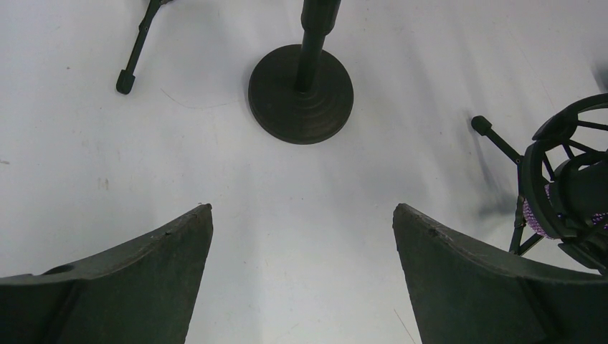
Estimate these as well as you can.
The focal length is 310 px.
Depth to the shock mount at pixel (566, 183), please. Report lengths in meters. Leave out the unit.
0.169

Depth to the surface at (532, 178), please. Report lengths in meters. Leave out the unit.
0.163

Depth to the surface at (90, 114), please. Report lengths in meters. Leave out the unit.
0.298

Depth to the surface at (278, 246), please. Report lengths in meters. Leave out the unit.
0.289

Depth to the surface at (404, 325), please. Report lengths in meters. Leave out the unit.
0.285

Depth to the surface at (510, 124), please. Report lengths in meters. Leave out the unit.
0.353

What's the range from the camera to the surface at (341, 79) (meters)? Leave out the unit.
0.327

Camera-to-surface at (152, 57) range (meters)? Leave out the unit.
0.320

